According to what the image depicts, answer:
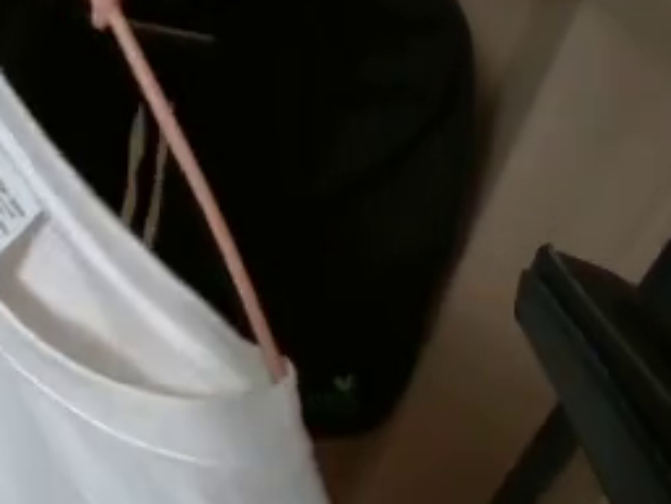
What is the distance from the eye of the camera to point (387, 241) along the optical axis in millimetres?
713

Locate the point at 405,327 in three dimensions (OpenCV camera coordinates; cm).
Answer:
(5.9, 6.9, 76.8)

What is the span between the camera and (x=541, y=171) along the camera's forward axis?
66.5cm

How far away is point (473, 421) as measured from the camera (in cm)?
81.7

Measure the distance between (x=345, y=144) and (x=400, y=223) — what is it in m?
0.079

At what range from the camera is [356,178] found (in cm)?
69.0

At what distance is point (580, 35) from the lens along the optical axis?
0.593m

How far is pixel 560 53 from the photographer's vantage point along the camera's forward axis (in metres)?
0.608

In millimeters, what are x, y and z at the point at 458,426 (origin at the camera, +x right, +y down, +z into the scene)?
(113, 170, 832)

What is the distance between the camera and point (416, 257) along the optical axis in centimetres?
72.0

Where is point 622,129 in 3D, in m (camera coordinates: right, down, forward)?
(0.183, -0.078, 0.608)

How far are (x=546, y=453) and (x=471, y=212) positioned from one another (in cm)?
32.3

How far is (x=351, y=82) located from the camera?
2.147ft

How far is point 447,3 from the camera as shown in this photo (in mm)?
600
